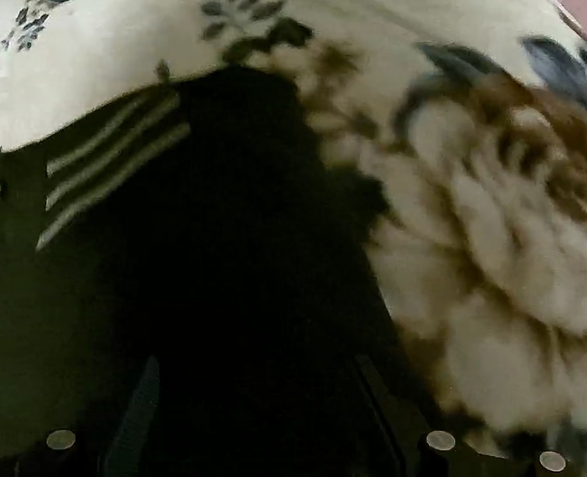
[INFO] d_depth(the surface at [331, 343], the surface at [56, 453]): 13.5 centimeters
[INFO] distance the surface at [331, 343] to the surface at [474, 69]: 18.2 centimeters
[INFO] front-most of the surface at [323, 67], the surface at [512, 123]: the surface at [512, 123]
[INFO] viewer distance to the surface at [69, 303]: 23.9 centimeters
